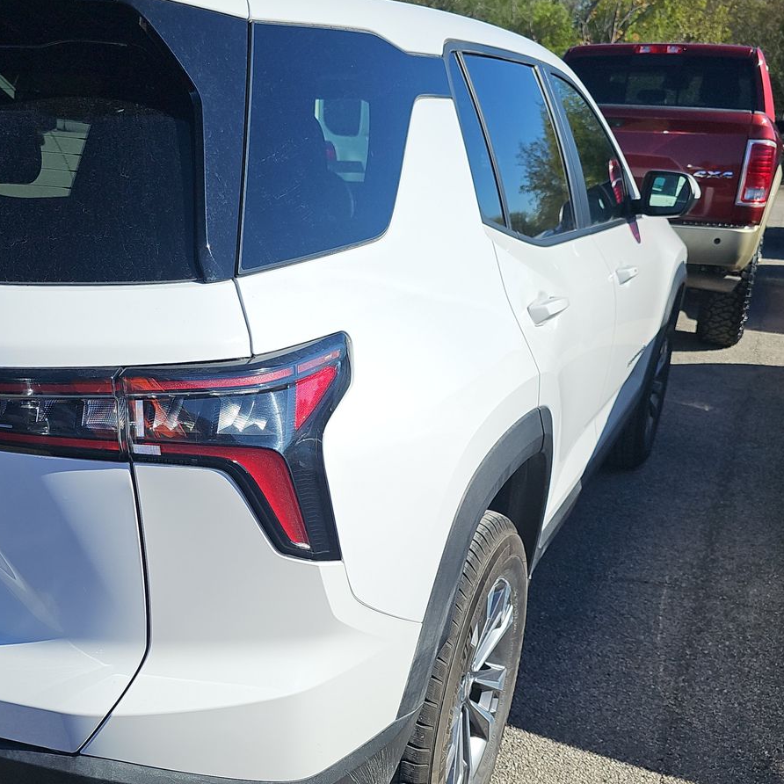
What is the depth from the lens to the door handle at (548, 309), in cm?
178.1
